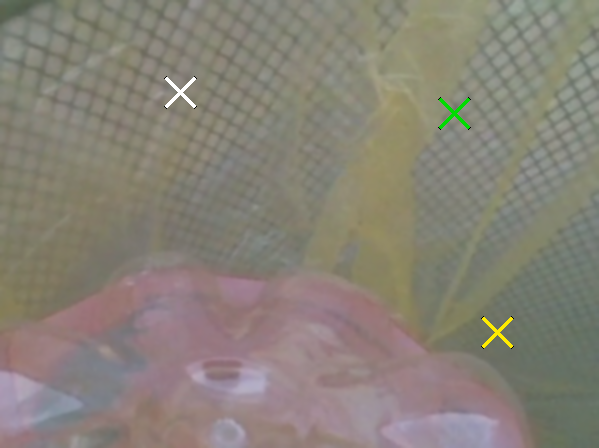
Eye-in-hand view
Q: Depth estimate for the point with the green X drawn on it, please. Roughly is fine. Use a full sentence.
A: The point with the green X drawn on it is at a depth of 5 inches.
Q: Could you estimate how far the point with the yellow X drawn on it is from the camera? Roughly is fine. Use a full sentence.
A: Relative to the camera, the point with the yellow X drawn on it sits at a depth of 8 inches.
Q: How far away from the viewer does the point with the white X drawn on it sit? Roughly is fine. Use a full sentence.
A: The distance between the lens and the point with the white X drawn on it is 4 inches.
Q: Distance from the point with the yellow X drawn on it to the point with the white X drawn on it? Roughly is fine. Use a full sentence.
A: Taking depth into account, the point with the white X drawn on it and the point with the yellow X drawn on it are 5 inches apart.
